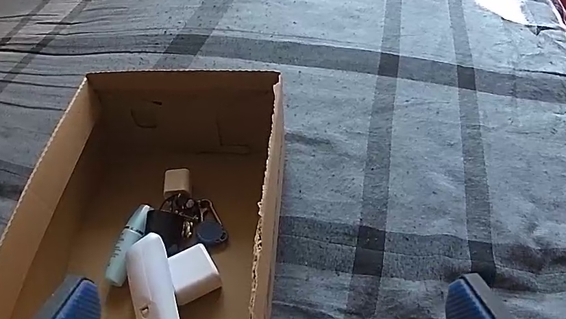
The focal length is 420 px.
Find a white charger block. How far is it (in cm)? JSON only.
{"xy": [197, 274], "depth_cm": 35.6}
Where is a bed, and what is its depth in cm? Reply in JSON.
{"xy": [456, 127], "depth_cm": 49.6}
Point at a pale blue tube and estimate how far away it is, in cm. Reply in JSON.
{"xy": [127, 245], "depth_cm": 38.1}
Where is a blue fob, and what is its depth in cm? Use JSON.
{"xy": [211, 234], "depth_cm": 40.5}
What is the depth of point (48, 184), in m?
0.350
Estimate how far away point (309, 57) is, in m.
0.599
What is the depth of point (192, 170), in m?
0.471
